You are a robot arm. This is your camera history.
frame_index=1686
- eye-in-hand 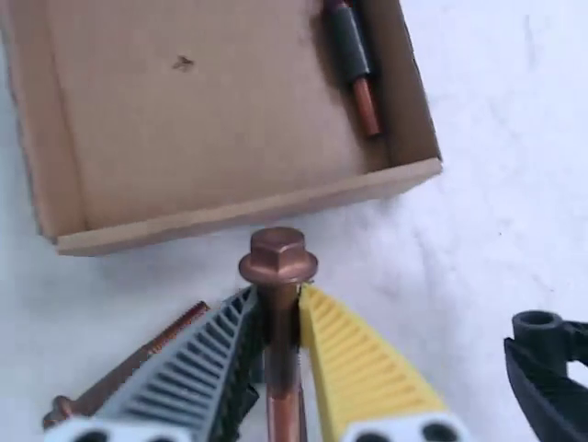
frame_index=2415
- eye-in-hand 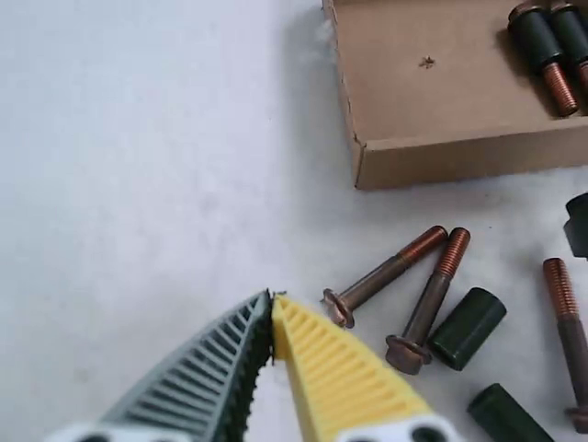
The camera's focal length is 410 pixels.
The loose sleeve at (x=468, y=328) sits 18.0 cm from the camera.
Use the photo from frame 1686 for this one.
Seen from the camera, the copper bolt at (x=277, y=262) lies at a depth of 11.0 cm.
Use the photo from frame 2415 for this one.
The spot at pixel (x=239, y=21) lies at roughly 28.8 cm from the camera.
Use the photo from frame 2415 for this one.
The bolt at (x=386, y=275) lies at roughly 20.0 cm from the camera.
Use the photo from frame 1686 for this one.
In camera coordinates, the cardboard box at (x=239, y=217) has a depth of 16.4 cm.
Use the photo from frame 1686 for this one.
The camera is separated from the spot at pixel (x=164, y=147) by 20.0 cm.
